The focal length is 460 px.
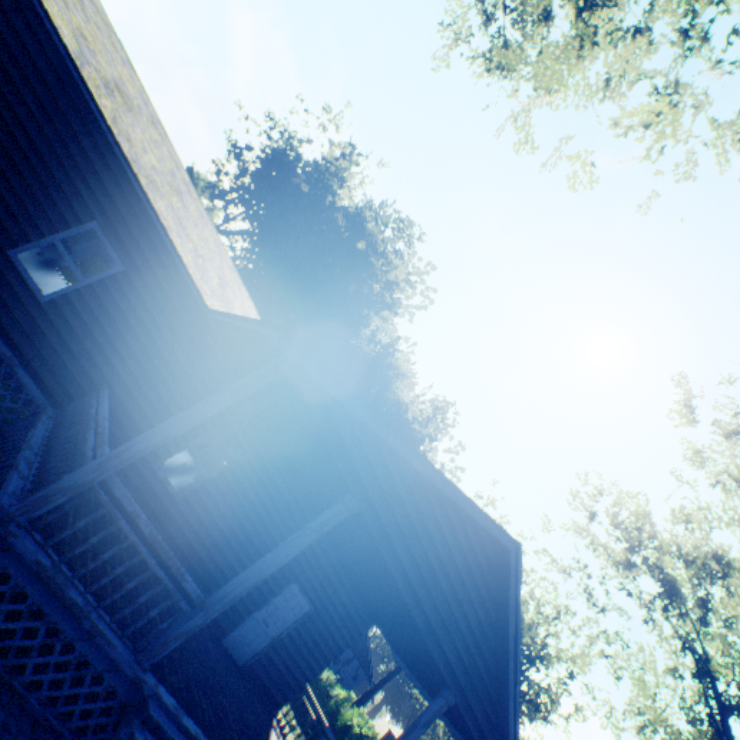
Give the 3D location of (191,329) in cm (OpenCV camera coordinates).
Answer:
(-398, -92, 1039)

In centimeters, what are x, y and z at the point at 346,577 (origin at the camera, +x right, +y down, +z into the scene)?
(-67, 601, 1352)

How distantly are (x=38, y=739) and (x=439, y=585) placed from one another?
5.85 m

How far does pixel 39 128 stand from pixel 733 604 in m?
26.1

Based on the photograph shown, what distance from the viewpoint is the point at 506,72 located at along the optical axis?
47.6 ft

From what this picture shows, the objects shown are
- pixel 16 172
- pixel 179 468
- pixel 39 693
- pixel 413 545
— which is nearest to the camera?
pixel 39 693

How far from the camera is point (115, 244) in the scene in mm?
9430

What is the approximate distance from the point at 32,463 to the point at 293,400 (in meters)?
3.66

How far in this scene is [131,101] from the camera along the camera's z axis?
423 inches

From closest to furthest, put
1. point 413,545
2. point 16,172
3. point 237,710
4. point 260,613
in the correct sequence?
point 413,545
point 16,172
point 237,710
point 260,613

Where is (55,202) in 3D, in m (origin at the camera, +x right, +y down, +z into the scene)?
(-5.97, -3.18, 8.86)

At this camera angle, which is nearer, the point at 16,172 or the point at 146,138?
the point at 16,172

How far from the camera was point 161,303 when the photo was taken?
32.9ft

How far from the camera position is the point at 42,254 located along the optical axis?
16968 mm

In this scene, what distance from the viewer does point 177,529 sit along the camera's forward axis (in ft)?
35.9

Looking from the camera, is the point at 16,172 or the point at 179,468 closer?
the point at 16,172

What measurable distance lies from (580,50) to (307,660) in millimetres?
17839

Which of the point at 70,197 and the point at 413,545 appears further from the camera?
the point at 70,197

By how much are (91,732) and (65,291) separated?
23.9ft

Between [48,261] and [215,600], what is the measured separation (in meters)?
16.0

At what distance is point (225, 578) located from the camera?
11.7 m

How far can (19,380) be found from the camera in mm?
9112

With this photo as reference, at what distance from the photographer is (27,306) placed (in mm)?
8925
